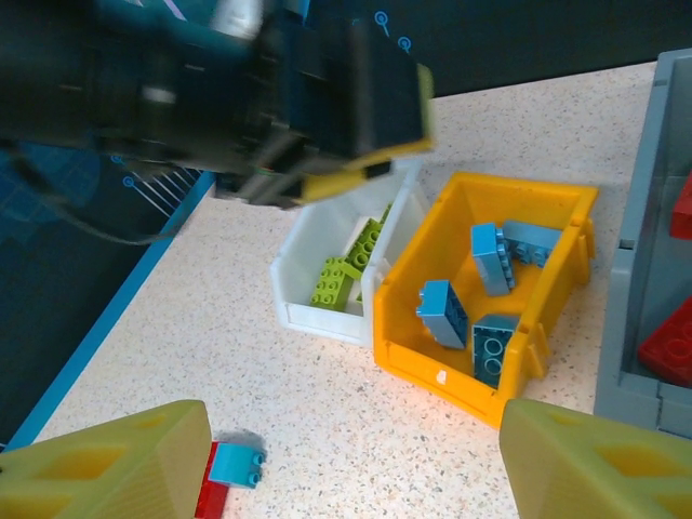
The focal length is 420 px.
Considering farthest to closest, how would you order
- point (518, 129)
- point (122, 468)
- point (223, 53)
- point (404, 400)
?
point (518, 129) > point (404, 400) > point (223, 53) > point (122, 468)

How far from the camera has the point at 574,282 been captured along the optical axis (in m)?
0.342

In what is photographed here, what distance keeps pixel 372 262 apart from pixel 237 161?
0.670 feet

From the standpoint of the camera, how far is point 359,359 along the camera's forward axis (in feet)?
1.328

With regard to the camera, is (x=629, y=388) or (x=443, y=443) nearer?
(x=629, y=388)

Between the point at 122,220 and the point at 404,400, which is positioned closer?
the point at 404,400

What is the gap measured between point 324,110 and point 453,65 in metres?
0.463

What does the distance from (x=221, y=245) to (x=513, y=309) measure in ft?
1.426

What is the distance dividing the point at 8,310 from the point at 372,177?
62.9 centimetres

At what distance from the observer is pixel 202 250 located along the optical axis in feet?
2.134

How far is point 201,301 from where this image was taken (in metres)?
0.577

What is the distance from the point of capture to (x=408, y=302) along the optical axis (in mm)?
357

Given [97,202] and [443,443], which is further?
[97,202]

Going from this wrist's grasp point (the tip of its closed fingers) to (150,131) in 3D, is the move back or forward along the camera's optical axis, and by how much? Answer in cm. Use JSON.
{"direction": "forward", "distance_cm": 5.8}

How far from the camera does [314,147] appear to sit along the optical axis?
15.9 cm

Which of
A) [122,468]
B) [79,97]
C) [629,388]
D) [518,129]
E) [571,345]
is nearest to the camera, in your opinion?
[122,468]

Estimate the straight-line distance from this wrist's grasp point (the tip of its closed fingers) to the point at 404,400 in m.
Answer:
0.283

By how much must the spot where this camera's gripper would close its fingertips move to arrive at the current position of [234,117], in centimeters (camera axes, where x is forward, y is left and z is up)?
(6.8, 4.5, 9.1)

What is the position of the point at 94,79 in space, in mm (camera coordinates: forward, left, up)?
(135, 82, 60)

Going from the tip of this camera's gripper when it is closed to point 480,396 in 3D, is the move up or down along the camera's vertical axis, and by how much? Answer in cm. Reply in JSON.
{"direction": "down", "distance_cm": 5.7}

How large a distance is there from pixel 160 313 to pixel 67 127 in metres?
0.509

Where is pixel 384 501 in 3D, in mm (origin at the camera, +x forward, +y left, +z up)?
(320, -28, -181)

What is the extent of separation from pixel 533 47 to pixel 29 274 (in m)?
0.751

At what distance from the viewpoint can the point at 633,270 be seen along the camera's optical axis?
22.6cm

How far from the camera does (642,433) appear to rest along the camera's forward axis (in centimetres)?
7.2

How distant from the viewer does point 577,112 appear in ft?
1.505

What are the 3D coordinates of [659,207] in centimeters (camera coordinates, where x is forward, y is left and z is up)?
(33.4, -24.9, 4.5)
